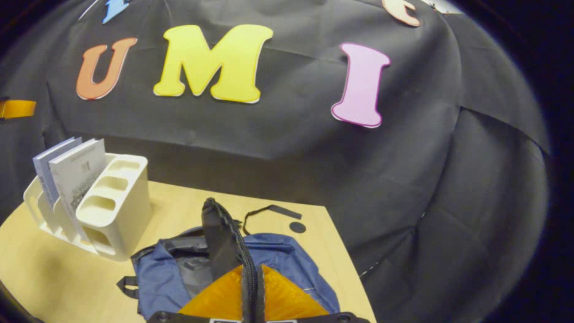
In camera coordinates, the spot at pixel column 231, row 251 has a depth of fourteen centimetres.
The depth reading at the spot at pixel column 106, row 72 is forty-five centimetres.
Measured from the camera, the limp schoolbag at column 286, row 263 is forty centimetres away.
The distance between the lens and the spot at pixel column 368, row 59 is fifty-three centimetres.
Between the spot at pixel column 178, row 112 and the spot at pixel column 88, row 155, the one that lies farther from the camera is the spot at pixel column 178, row 112.
